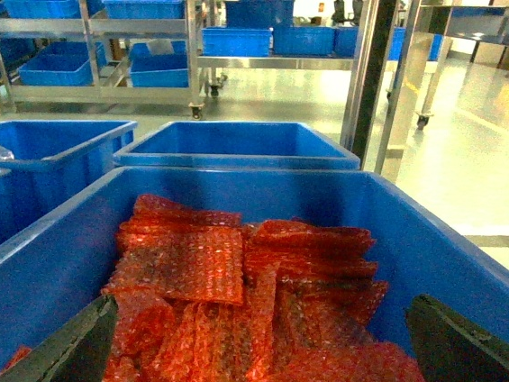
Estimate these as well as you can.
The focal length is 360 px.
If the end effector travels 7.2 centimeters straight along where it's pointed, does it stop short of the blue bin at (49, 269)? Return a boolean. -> true
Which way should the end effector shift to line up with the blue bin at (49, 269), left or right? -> It's left for the blue bin at (49, 269).
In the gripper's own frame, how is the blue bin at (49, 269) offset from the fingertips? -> Move 15.7 centimeters to the left, 11.0 centimeters down and 15.6 centimeters forward.
